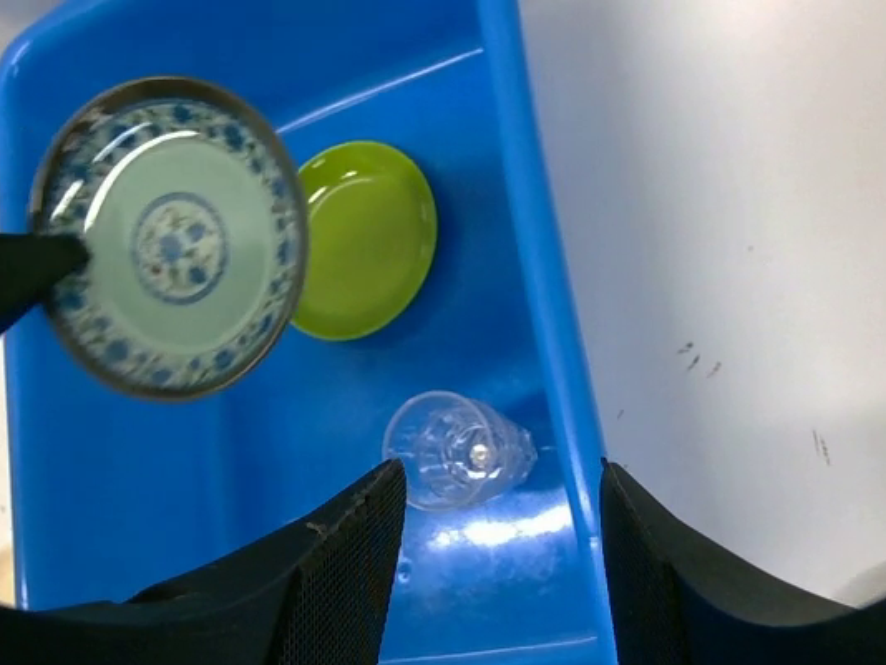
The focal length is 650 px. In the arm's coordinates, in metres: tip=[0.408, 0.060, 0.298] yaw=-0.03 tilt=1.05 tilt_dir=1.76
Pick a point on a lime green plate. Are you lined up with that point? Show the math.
Lime green plate: pixel (372, 214)
Spot straight below the gripper: (676, 480)
Gap right in the picture ~ -0.216 m
Gap up in the picture ~ 0.200 m
Picture right, in the arm's axes = (cos(yaw), sin(yaw)) = (cos(-0.03), sin(-0.03)) = (1.000, -0.030)
Picture up, in the arm's axes = (-sin(yaw), cos(yaw)) = (0.030, 1.000)
Move = gap right * picture right + gap up * picture up = -0.216 * (1.000, -0.030) + 0.200 * (0.030, 1.000) = (-0.210, 0.206) m
Target = tip + move = (0.408, 0.060) + (-0.210, 0.206) = (0.198, 0.266) m
Length of the move = sqrt((-0.210)**2 + 0.206**2) = 0.294 m
Lined up (within 0.02 m)? 0.294 >= 0.02, so no
